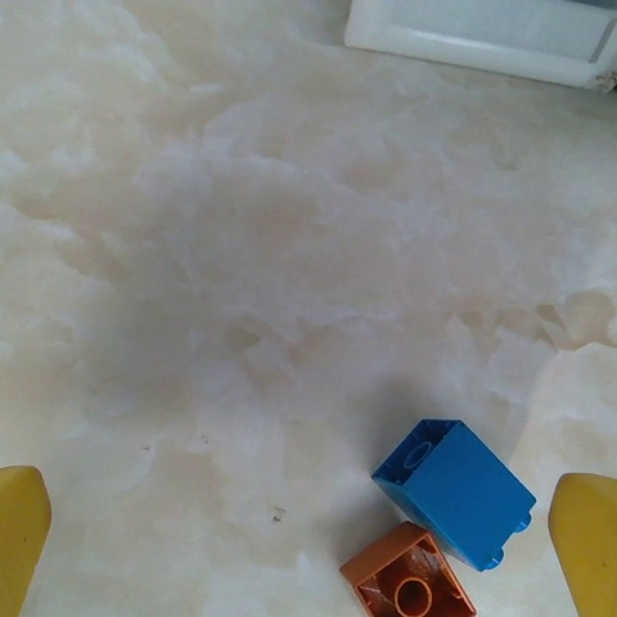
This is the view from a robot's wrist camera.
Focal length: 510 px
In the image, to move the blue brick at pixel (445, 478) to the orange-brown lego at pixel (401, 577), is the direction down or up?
down
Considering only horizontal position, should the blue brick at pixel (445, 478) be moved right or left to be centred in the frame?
left
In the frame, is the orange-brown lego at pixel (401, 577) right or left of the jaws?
right
